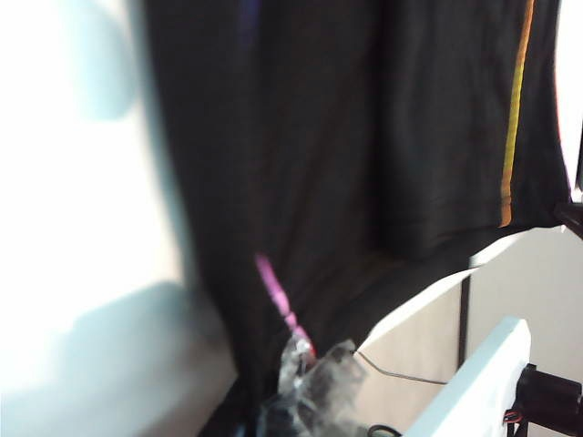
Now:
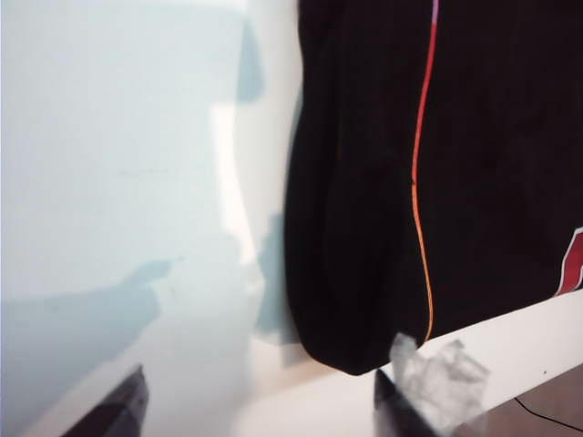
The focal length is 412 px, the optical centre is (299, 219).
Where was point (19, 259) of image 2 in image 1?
out of view
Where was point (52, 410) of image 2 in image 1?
out of view
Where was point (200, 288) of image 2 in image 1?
out of view
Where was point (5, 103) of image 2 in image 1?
out of view
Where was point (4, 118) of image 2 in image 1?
out of view
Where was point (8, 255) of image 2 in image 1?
out of view
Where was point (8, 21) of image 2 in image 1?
out of view
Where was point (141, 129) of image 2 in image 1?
out of view
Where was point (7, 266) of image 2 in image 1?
out of view
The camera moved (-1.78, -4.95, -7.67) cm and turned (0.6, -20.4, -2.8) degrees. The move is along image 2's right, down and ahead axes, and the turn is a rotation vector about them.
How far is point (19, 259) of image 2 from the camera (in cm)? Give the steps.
In image 1: out of view, so can't triangulate
Estimated depth ≈ 12.5 cm
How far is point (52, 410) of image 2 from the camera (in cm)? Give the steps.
In image 1: out of view, so can't triangulate
Estimated depth ≈ 13.6 cm
